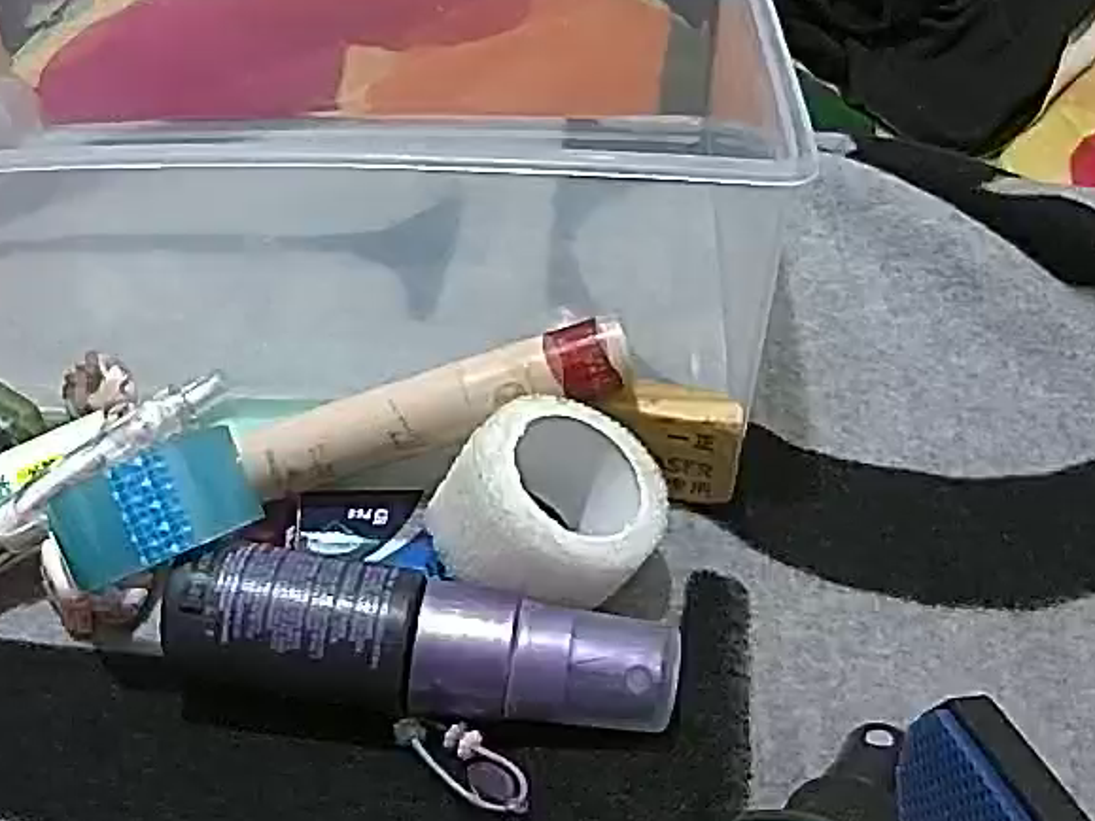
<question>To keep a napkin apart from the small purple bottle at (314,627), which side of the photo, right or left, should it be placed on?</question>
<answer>right</answer>
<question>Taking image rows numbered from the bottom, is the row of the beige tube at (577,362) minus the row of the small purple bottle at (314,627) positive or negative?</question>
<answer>positive</answer>
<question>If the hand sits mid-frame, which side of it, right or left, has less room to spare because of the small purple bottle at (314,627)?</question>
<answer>left</answer>
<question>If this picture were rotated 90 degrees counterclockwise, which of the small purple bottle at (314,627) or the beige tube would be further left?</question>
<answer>the beige tube</answer>
